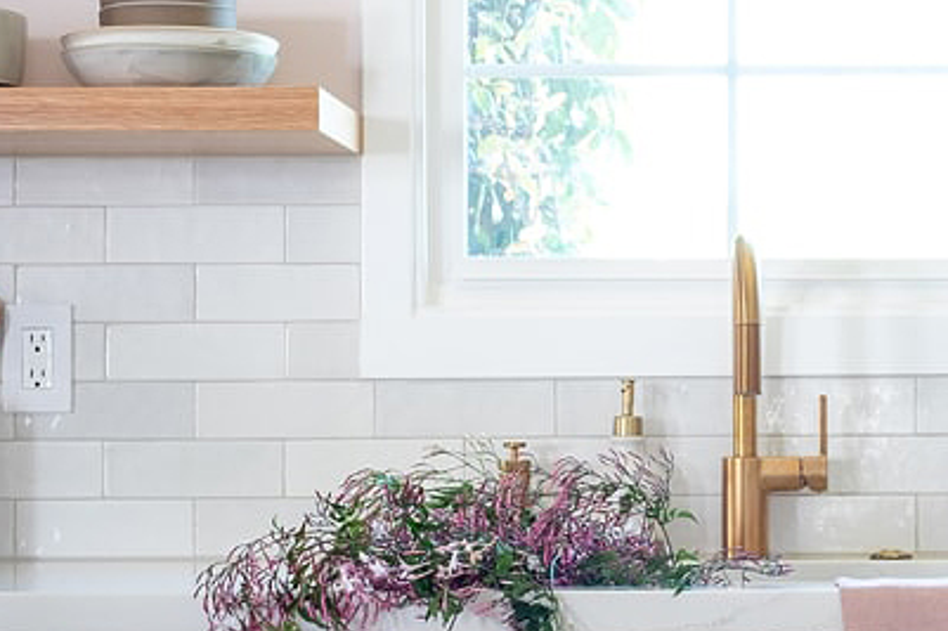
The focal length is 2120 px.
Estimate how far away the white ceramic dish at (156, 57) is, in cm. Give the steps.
Edges: (61, 54), (280, 54)
Real size: about 27.0 cm
Size in pixels = 280 - 61 = 219 px
Distance = focal length * real size / size in pixels = 2120 * 27.0 / 219 = 261.4 cm
